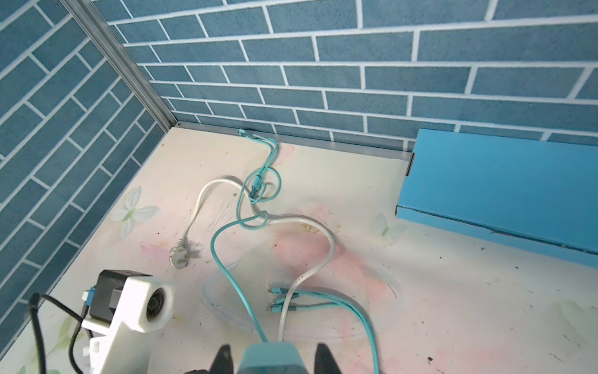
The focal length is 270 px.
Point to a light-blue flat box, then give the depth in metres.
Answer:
[508, 196], 0.349 metres

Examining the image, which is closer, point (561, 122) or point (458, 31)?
point (458, 31)

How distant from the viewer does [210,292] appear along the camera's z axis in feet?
1.277

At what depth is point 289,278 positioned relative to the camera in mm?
377

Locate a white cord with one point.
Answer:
[179, 258]

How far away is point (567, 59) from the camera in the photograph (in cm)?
30.2

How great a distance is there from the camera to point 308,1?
0.343 metres

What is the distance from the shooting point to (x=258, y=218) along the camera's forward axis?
1.455 feet

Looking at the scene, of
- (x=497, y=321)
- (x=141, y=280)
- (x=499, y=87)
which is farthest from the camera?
(x=499, y=87)

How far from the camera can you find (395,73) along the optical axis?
0.375 meters

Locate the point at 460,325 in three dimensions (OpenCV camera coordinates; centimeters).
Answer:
(17.1, 13.9, 31.1)

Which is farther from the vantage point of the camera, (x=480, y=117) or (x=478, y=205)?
(x=480, y=117)

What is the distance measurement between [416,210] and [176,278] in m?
0.361

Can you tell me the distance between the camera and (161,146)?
609 mm

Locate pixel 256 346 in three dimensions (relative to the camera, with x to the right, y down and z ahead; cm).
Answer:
(-1.4, 4.8, 8.6)

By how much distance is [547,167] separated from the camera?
358mm

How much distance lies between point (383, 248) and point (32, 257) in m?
0.628

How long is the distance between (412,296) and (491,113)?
0.232 metres

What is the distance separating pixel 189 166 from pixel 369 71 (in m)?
0.377
